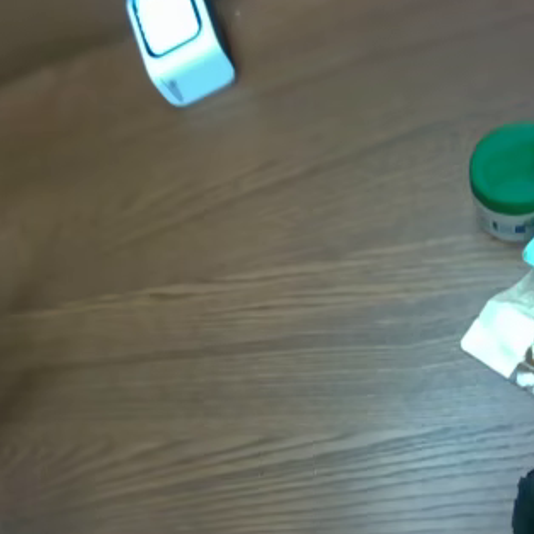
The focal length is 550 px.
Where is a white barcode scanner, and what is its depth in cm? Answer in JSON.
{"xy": [187, 65], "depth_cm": 60.3}
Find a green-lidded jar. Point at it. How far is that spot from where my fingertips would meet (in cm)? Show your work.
Where the fingertips would meet: pixel (252, 494), depth ≈ 9.5 cm
Green-lidded jar: pixel (521, 157), depth ≈ 39.3 cm
Ahead = object depth - fingertip depth = 39.3 - 9.5 = 29.8 cm
Right of the fingertips ≈ 19.2 cm
Down from the fingertips ≈ -13.1 cm
Distance = √(ahead² + right² + down²) = √(29.8² + 19.2² + (-13.1)²) = 37.8 cm
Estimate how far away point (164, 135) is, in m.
0.664
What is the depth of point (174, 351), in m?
0.576
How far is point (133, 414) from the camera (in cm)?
57.9
